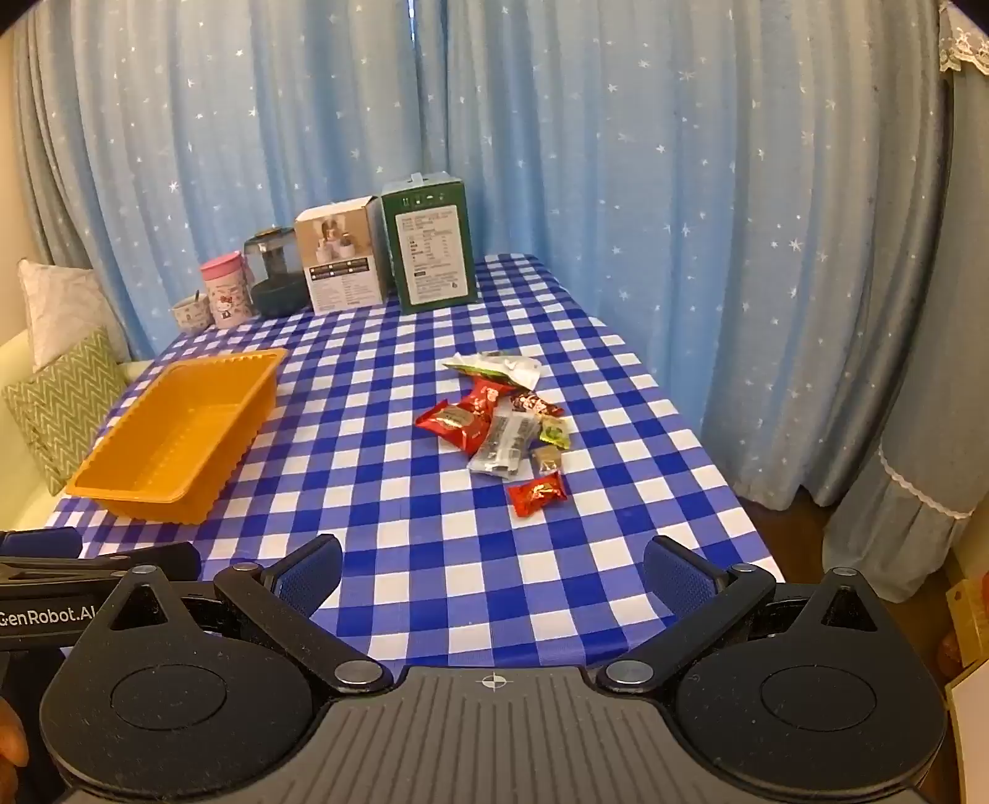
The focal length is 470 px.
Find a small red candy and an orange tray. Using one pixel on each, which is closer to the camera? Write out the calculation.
Small red candy: at (537, 492), depth ≈ 38.1 cm
Orange tray: at (170, 456), depth ≈ 49.5 cm
Compare the depths: 38.1 < 49.5
Closer to the camera: small red candy
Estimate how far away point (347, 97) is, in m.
0.836
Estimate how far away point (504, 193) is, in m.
0.912
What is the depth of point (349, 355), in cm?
64.7
